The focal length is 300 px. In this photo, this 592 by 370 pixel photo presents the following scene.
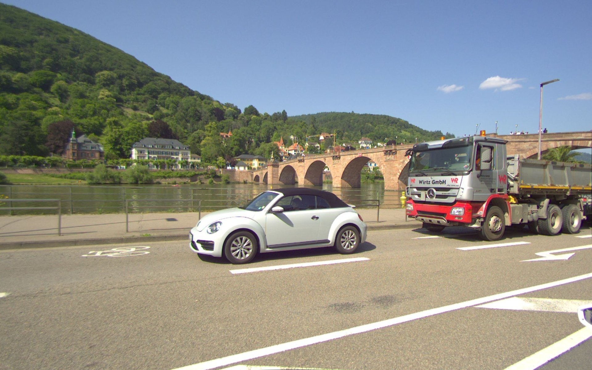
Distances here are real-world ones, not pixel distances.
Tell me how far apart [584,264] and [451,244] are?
2627mm

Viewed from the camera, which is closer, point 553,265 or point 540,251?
point 553,265

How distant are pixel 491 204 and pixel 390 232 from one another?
3.11 metres

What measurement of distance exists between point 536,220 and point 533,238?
1.76 meters

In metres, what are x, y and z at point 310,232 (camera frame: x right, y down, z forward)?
(0.26, 0.95, 6.69)

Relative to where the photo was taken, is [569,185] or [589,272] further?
[569,185]

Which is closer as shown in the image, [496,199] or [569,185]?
[496,199]

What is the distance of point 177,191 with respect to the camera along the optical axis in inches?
526

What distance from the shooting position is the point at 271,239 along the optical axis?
6327 mm

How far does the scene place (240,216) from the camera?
19.8ft

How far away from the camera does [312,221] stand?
672 centimetres

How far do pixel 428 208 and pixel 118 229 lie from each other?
9.52 metres

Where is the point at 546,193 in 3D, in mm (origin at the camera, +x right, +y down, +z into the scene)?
(9371, 211, 11478)

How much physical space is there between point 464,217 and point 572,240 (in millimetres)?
3374

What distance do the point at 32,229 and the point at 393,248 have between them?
31.5 ft

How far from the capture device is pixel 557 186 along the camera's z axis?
35.7 feet

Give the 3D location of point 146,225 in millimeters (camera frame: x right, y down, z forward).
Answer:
(-4616, 1120, 9265)

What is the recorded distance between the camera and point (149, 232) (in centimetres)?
831

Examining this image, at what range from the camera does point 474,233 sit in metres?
10.2

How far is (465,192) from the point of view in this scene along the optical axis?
28.7 ft

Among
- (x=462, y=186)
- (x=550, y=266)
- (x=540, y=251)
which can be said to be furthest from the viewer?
(x=462, y=186)

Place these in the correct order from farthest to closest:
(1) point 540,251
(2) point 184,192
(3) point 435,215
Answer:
1. (2) point 184,192
2. (3) point 435,215
3. (1) point 540,251

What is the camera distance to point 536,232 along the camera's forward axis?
1083cm
